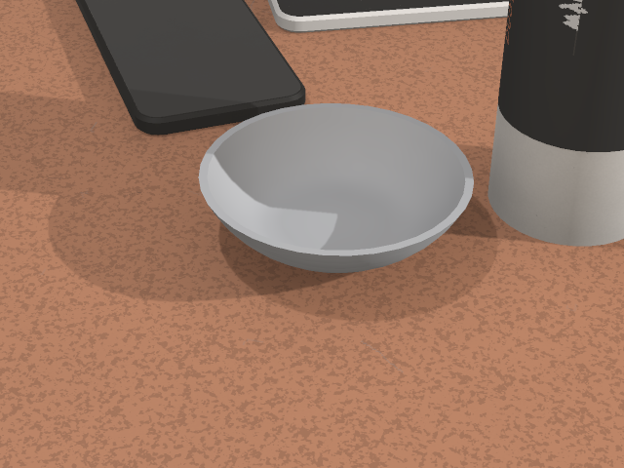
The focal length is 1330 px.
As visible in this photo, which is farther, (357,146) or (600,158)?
(357,146)

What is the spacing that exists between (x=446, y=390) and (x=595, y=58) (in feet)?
0.389

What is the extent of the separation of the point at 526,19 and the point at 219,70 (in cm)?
16.2

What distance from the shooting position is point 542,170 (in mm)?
464

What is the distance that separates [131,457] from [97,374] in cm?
3.9

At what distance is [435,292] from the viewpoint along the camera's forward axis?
45.5cm

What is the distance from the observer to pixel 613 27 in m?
0.426

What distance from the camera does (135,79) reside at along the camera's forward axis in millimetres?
553

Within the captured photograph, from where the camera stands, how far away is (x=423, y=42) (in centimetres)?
60.1

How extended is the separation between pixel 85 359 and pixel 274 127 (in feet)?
0.409

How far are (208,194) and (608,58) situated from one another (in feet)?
0.463

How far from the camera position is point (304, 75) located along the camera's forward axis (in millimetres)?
575

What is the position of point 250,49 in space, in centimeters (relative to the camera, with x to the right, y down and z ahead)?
(-2.7, -8.0, 57.6)

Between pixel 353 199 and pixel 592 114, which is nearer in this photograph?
pixel 592 114

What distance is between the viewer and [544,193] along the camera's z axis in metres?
0.469

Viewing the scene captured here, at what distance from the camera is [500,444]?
397 mm

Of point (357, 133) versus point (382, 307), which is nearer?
point (382, 307)

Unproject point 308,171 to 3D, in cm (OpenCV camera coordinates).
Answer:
(-0.1, -2.4, 50.2)

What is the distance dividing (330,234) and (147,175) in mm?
82

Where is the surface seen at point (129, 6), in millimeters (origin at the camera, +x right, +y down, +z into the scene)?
(-83, -104, 607)

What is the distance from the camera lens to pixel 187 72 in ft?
1.832
